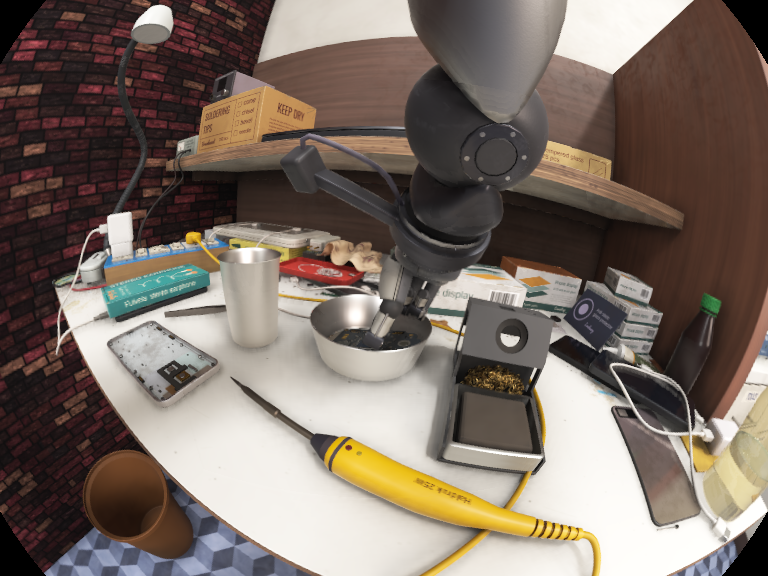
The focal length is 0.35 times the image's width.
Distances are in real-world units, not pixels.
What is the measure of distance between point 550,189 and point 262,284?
0.46 m

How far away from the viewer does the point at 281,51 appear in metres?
0.65

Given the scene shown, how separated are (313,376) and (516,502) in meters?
0.19

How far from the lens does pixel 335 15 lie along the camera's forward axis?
0.56 metres

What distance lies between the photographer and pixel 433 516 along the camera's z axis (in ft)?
0.34

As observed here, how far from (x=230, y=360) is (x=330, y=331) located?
0.376ft

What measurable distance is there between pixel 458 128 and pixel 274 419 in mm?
207

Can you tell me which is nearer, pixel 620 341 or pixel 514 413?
pixel 514 413

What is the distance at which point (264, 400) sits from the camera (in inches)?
6.61

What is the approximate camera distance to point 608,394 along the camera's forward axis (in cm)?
21.2

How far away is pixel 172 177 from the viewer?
56.8cm

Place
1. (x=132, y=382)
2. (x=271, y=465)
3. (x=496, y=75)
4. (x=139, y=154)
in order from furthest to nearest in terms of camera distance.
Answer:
(x=139, y=154) > (x=132, y=382) > (x=271, y=465) > (x=496, y=75)

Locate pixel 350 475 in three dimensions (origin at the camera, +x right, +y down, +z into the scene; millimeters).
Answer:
(-18, 103, 122)

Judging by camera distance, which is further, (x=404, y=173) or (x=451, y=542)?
(x=404, y=173)

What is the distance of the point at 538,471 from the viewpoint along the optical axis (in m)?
0.14

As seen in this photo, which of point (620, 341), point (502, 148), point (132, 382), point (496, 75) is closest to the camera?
point (496, 75)

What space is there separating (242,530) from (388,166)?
0.59 metres

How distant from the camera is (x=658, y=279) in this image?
0.982 ft

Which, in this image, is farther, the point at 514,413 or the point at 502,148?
the point at 514,413

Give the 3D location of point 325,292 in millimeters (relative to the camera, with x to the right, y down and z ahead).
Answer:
(-93, 7, 418)

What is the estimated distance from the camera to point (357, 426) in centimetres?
17.7

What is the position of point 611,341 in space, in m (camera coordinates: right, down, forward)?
(0.361, 0.085, 0.311)

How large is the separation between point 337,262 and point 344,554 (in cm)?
46.1
